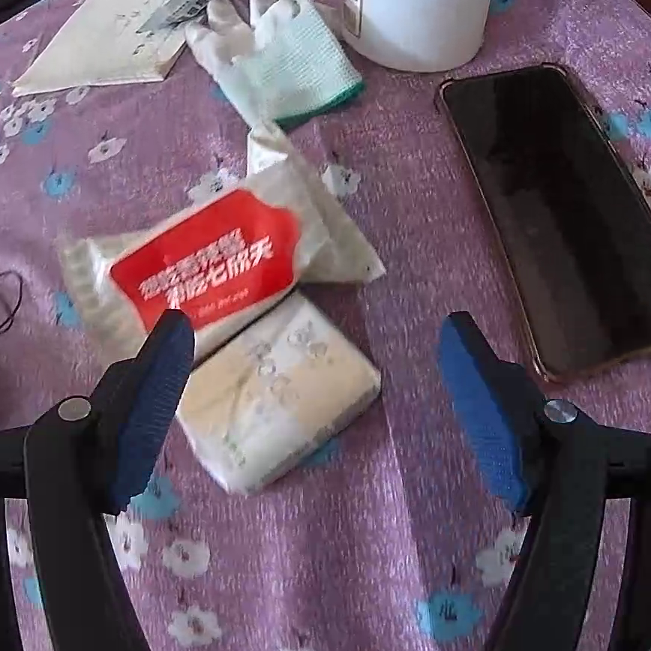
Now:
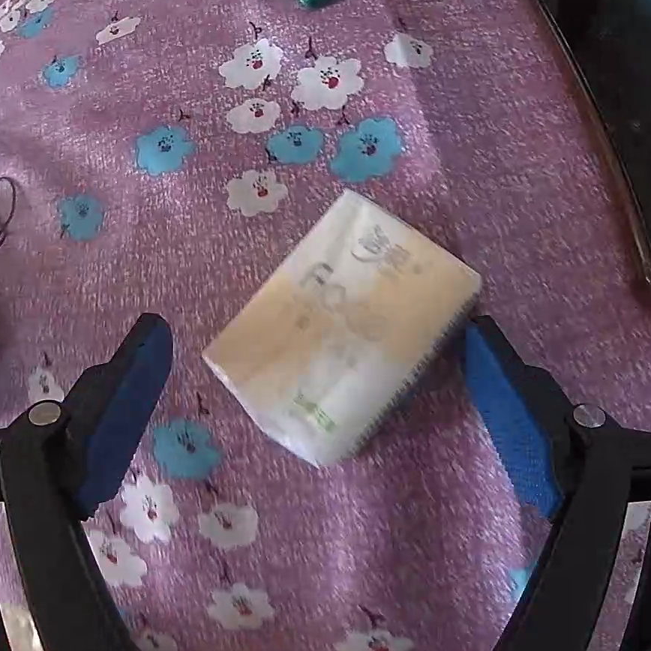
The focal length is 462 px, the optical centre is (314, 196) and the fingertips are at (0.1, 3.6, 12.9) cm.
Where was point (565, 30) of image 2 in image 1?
[477, 148]
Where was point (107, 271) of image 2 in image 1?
[95, 355]
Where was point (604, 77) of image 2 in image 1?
[513, 186]
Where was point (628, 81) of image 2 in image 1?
[535, 186]
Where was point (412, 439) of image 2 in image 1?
[329, 492]
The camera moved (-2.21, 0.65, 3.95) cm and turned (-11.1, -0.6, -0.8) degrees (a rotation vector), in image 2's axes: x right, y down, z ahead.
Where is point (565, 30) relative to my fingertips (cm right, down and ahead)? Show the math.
Match in image 1: (477, 148)
Lens distortion: too large to triangulate
Depth by eye ≈ 15.5 cm
Right of the camera ≈ 9.9 cm
Down from the camera ≈ -6.6 cm
From the fingertips = (right, down, depth) - fingertips = (9.9, -6.6, 15.5) - (0.1, 3.6, 12.9) = (9.8, -10.2, 2.6) cm
If I closed now, would that point be between the fingertips? no
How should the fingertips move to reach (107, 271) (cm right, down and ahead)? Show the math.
Match in image 1: (95, 355)
Lens distortion: too large to triangulate
Depth by eye ≈ 16.0 cm
Right of the camera ≈ -7.8 cm
Down from the camera ≈ 2.8 cm
From the fingertips = (right, down, depth) - fingertips = (-7.8, 2.8, 16.0) - (0.1, 3.6, 12.9) = (-7.9, -0.8, 3.1) cm
If I closed now, would that point be between the fingertips? no
